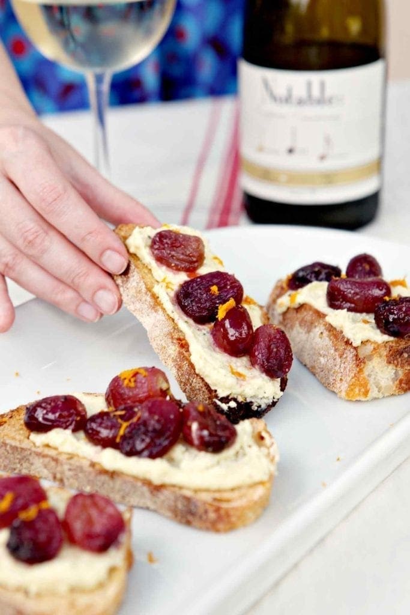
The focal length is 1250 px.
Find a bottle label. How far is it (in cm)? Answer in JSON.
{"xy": [311, 133], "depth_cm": 69.1}
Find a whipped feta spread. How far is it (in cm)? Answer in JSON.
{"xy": [177, 458], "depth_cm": 48.3}
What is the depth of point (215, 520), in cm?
47.0
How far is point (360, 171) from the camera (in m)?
0.710
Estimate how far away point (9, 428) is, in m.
0.511
